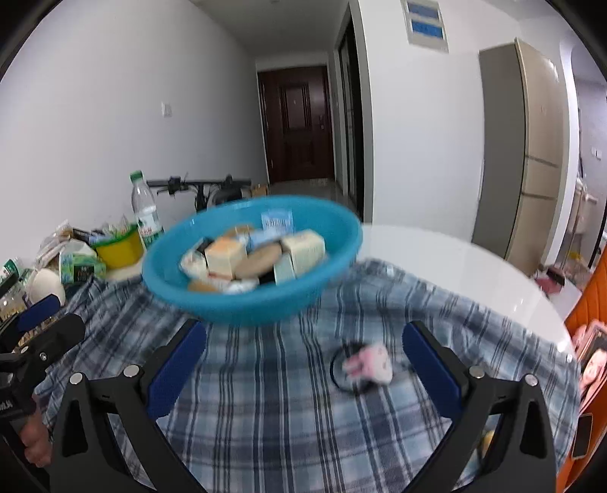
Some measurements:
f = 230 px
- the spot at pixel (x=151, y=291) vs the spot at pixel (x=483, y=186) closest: the spot at pixel (x=151, y=291)
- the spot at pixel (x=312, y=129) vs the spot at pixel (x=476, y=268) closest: the spot at pixel (x=476, y=268)
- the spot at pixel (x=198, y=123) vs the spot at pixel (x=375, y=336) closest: the spot at pixel (x=375, y=336)
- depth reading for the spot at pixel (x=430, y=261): 41.1 centimetres
